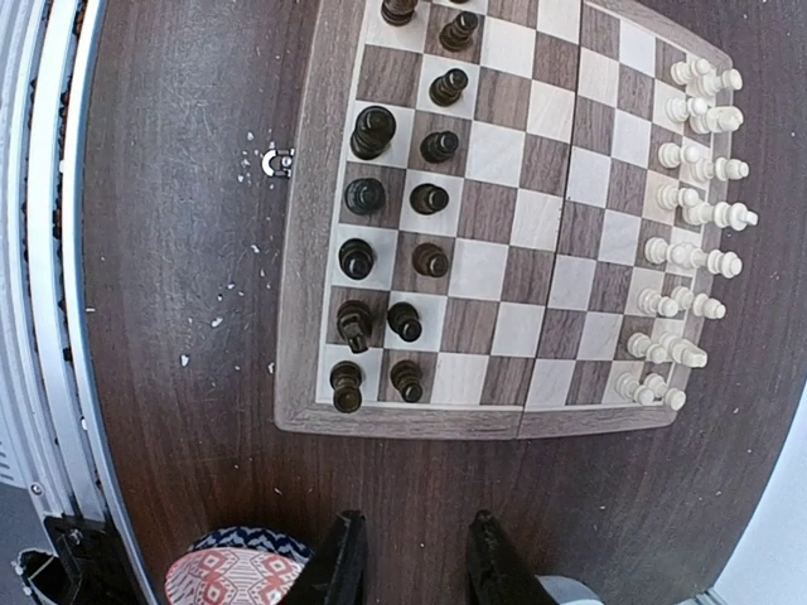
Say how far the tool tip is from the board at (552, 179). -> roughly 7.4 inches
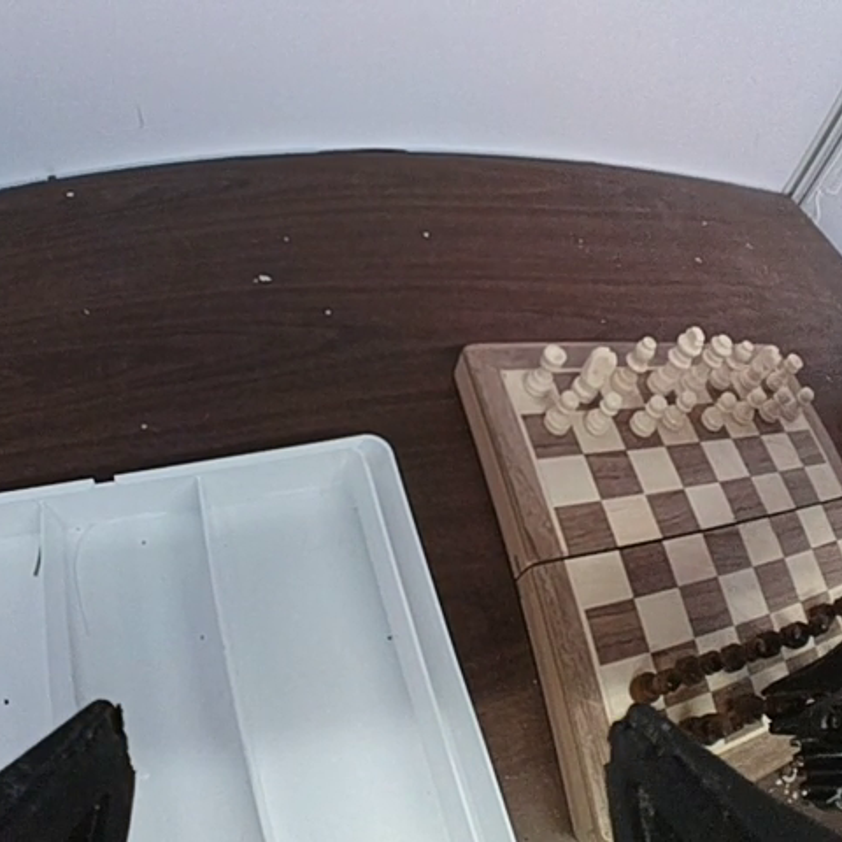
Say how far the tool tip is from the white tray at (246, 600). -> roughly 7.6 inches
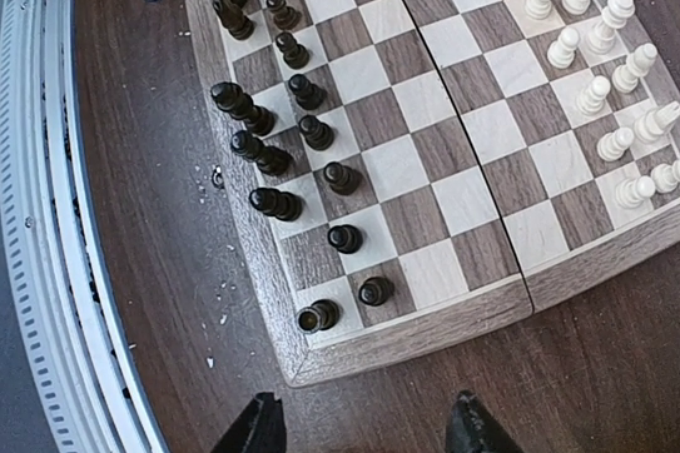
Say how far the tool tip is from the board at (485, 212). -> roughly 5.8 inches
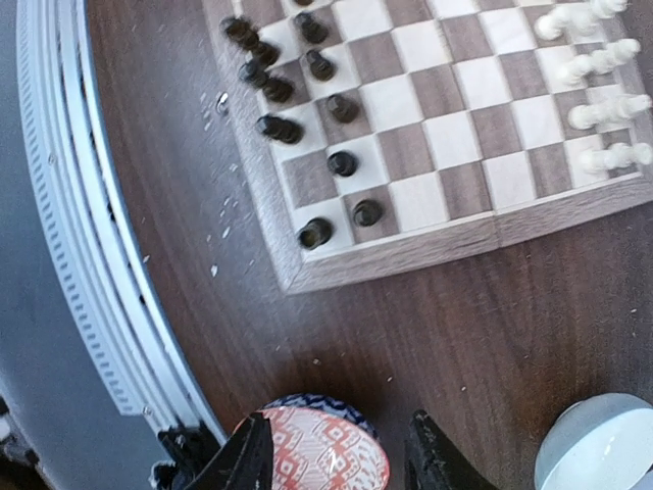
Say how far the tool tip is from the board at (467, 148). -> roughly 6.5 inches
